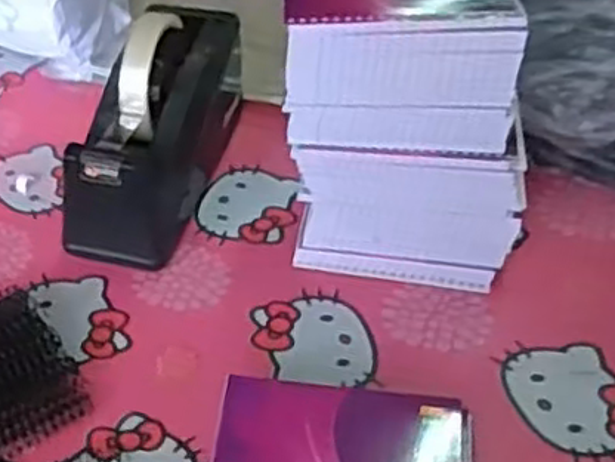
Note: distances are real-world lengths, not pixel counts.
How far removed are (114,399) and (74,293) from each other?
0.334ft

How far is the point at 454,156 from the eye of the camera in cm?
59.4

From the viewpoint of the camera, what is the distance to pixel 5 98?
79.8 cm

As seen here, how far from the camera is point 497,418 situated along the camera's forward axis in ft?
1.827

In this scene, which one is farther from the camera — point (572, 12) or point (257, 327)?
point (572, 12)

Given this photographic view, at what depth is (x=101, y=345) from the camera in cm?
58.2

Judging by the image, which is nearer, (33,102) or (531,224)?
(531,224)

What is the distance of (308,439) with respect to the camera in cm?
49.8

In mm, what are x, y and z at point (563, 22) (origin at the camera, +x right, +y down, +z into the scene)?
(171, -140, 681)

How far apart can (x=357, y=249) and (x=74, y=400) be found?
0.217 m

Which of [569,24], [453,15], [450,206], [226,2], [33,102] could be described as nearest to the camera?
[453,15]

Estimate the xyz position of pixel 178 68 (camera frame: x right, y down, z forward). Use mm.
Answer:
(-95, -117, 665)

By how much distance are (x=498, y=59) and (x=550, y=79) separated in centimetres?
14.6

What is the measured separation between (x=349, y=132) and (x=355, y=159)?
0.063ft

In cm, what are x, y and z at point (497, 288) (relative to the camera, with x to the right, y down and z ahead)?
(12.3, 3.9, 63.6)

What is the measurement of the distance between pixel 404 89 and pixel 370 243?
0.111 m

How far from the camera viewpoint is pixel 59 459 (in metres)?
0.516

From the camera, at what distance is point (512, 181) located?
596 millimetres

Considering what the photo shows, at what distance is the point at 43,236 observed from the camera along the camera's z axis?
663 mm

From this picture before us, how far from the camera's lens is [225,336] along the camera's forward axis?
59.4 cm

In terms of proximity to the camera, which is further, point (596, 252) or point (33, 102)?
point (33, 102)

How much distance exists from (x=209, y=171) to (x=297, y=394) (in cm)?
25.2

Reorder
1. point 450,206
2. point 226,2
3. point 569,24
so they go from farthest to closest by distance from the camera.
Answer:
point 226,2, point 569,24, point 450,206
